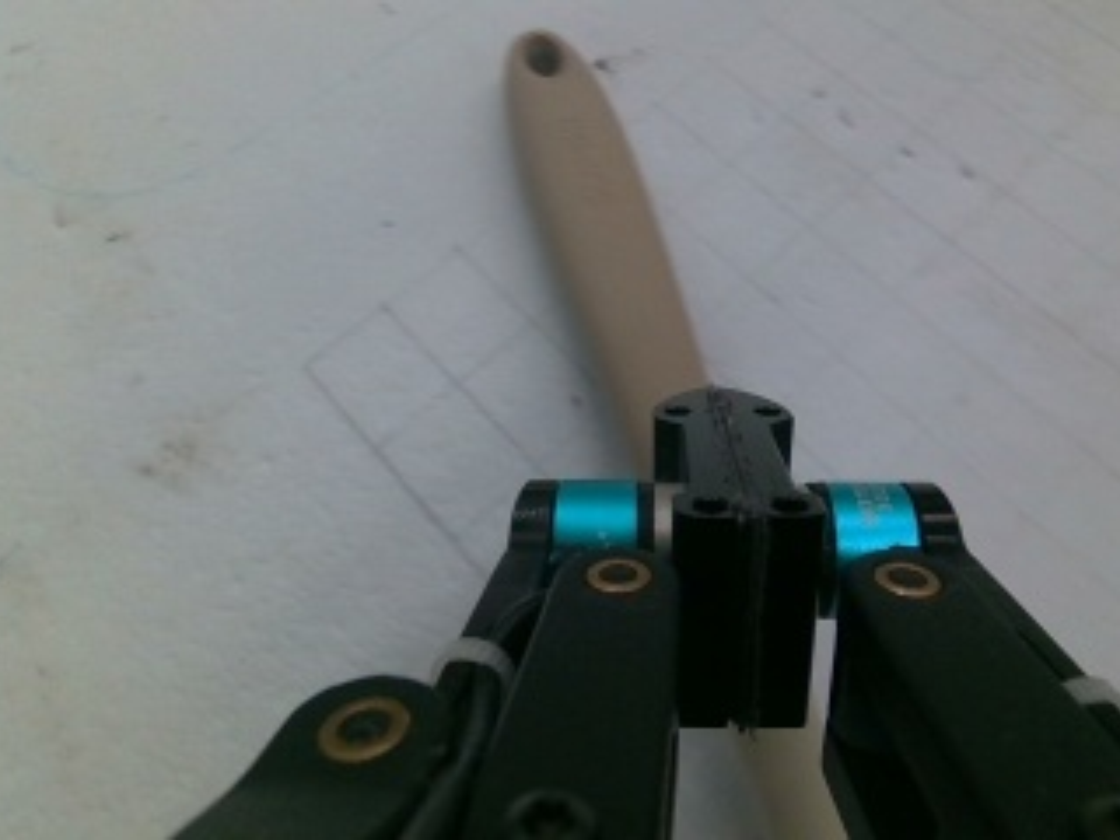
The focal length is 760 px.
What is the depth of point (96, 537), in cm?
13.7
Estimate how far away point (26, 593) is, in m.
0.13
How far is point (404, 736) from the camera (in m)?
0.05
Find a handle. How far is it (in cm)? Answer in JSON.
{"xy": [607, 225], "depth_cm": 15.9}
